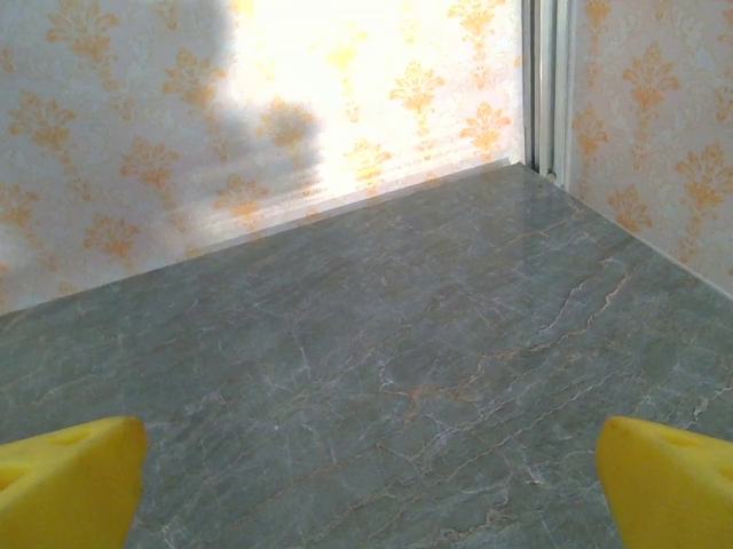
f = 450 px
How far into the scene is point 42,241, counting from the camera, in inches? 18.1
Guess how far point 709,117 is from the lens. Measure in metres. 0.320
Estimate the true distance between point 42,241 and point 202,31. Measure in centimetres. 27.2
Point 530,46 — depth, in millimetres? 457
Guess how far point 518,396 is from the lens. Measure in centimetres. 25.5
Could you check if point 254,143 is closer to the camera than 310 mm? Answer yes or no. No.
